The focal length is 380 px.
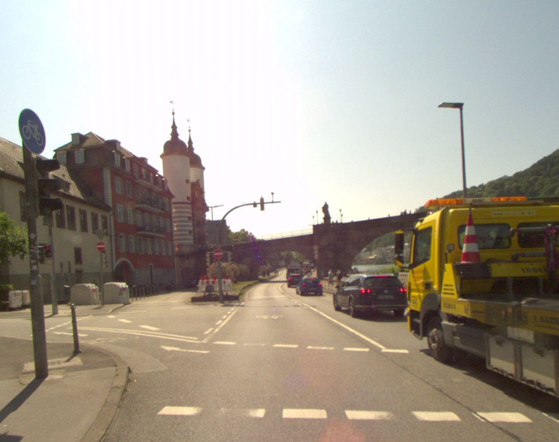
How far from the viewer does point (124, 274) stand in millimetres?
47805

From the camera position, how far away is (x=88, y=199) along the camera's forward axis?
40.6m

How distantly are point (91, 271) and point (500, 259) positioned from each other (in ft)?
133

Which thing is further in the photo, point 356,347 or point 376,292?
point 376,292

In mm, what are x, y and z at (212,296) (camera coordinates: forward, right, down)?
(24845, -4494, 4999)

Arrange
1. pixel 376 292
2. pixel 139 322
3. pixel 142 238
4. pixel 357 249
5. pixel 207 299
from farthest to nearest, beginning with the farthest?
pixel 357 249 > pixel 142 238 > pixel 207 299 > pixel 139 322 > pixel 376 292

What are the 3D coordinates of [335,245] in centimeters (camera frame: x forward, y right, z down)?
(6655, 953, 447)

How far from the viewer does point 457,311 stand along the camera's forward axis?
5252mm

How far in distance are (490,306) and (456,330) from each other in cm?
62

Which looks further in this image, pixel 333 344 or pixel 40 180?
pixel 333 344

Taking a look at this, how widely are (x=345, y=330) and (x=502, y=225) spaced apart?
20.0 feet

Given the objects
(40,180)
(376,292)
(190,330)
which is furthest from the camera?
(376,292)

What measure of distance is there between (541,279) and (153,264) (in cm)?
5541

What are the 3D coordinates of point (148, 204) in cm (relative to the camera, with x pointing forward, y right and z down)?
(5339, -1821, -209)

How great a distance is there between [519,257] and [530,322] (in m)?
2.08

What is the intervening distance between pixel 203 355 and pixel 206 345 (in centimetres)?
115

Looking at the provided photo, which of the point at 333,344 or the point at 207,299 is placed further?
the point at 207,299

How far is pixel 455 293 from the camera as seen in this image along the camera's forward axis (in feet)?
18.1

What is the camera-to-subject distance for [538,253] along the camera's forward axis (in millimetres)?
5770

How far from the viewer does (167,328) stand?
11.8 metres

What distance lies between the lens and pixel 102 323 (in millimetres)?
13528

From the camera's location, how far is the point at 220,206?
30219mm

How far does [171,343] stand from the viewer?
8.92 metres
